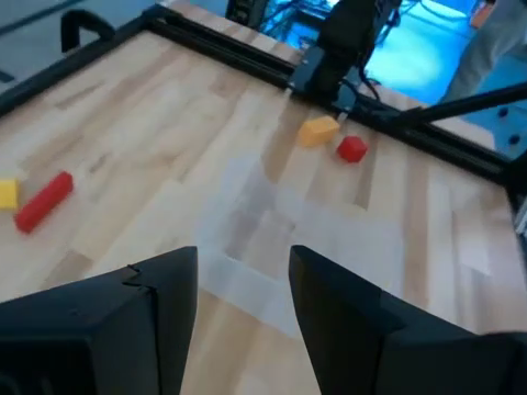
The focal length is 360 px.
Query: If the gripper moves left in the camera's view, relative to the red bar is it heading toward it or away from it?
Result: toward it
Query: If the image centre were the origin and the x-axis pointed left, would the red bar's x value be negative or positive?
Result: positive
